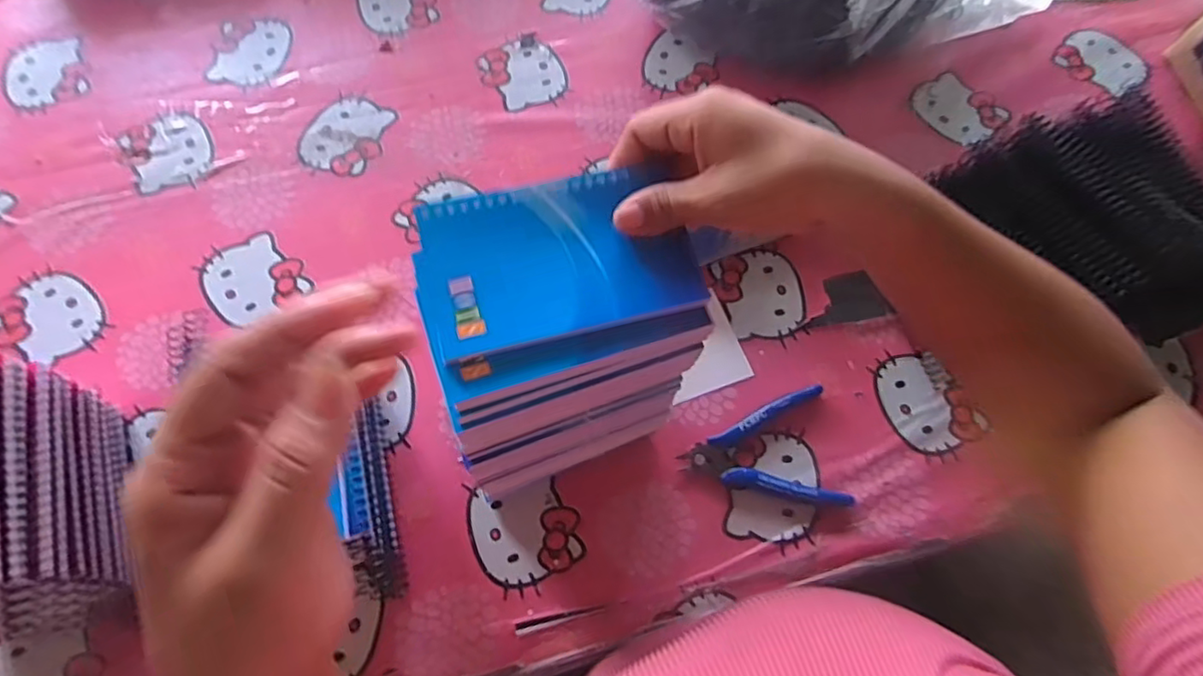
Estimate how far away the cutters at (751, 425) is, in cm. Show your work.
Opposite edges: (682, 456), (854, 502)
Actual size ~ 13.0 cm
Apparent size = sqrt((854 - 682)**2 + (502 - 456)**2) = 178 px
Focal length ~ 620 px
Distance = focal length * actual size / apparent size = 620 * 13.0 / 178 = 45.3 cm
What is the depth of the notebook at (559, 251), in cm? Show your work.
Opposite edges: (420, 293), (687, 234)
Actual size ~ 13.4 cm
Apparent size = sqrt((687 - 420)**2 + (293 - 234)**2) = 273 px
Distance = focal length * actual size / apparent size = 620 * 13.4 / 273 = 30.4 cm
